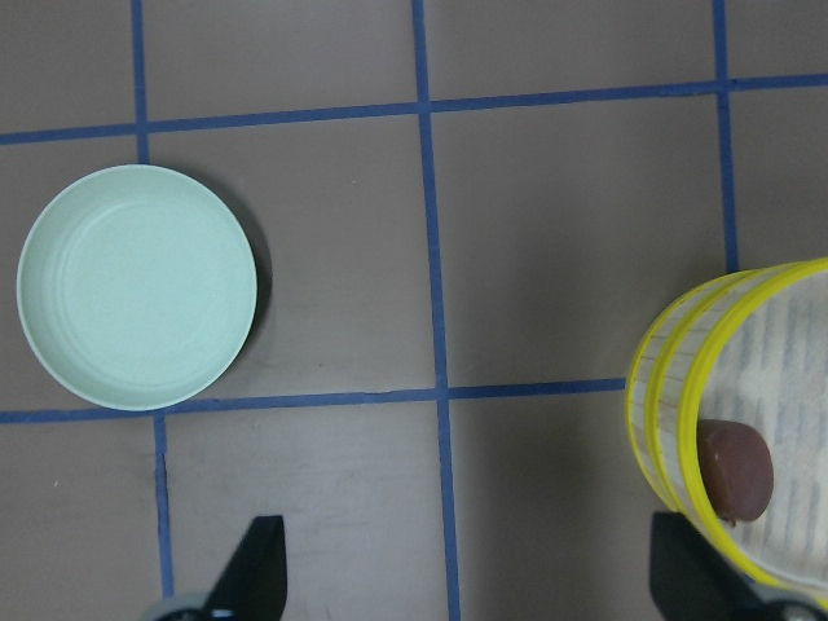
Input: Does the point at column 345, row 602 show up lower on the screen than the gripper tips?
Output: Yes.
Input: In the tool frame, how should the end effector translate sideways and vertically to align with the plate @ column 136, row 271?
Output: The gripper should go 25.1 centimetres to the left and 5.6 centimetres up.
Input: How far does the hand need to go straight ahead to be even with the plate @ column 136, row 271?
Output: 35.5 centimetres more.
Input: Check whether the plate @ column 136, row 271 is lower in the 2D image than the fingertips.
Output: No.
